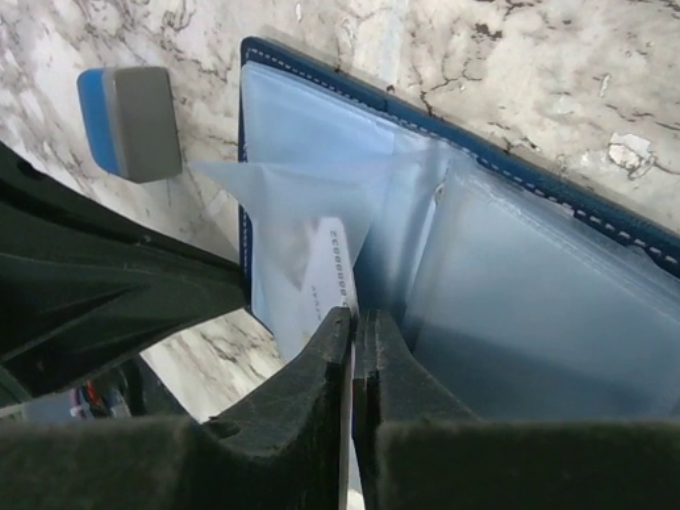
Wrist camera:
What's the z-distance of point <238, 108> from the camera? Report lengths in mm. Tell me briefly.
Maybe 188 mm.
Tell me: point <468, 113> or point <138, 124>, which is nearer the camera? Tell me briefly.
point <468, 113>
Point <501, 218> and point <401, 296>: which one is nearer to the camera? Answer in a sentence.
Pretty sure it's point <501, 218>.
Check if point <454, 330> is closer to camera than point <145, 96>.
Yes.
